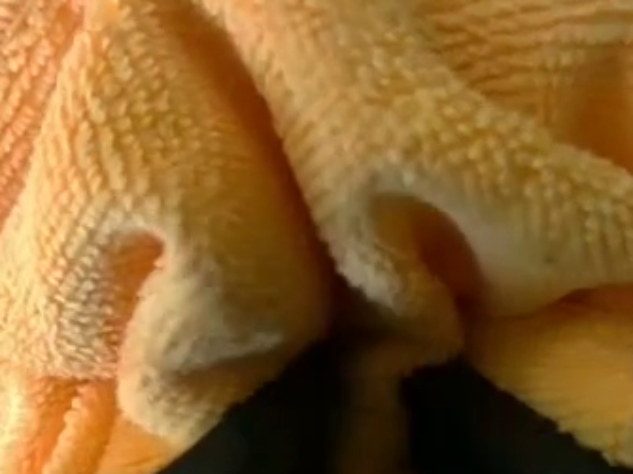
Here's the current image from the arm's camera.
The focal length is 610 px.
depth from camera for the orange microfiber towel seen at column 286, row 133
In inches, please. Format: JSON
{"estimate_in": 3.1}

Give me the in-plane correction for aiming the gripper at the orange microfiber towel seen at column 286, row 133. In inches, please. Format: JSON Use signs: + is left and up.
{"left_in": 0.6, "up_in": 1.8}

